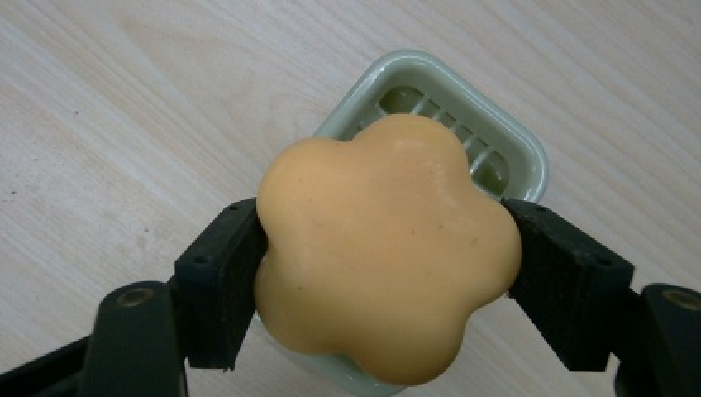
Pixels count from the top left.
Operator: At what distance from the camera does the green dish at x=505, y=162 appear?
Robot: Maybe 151 mm.
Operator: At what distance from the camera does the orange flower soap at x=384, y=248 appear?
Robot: Maybe 74 mm.
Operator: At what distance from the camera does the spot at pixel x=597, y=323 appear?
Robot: Maybe 68 mm.
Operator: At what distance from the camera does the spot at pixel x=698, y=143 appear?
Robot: Maybe 183 mm.
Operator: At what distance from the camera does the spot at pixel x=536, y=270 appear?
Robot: Maybe 80 mm.
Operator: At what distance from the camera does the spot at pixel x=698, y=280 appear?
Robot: Maybe 179 mm.
